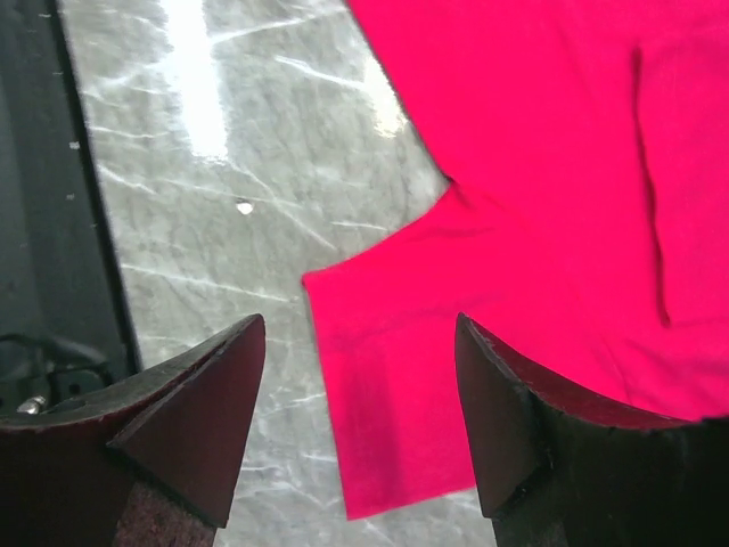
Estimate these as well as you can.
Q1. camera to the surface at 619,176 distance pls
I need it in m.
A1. Approximately 0.263 meters

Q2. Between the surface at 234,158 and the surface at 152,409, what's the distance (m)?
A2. Approximately 0.192 meters

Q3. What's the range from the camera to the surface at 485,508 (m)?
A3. Approximately 0.108 meters

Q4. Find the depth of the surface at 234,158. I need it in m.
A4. Approximately 0.244 meters

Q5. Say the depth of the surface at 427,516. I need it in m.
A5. Approximately 0.278 meters

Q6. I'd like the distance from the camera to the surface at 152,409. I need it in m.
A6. Approximately 0.076 meters

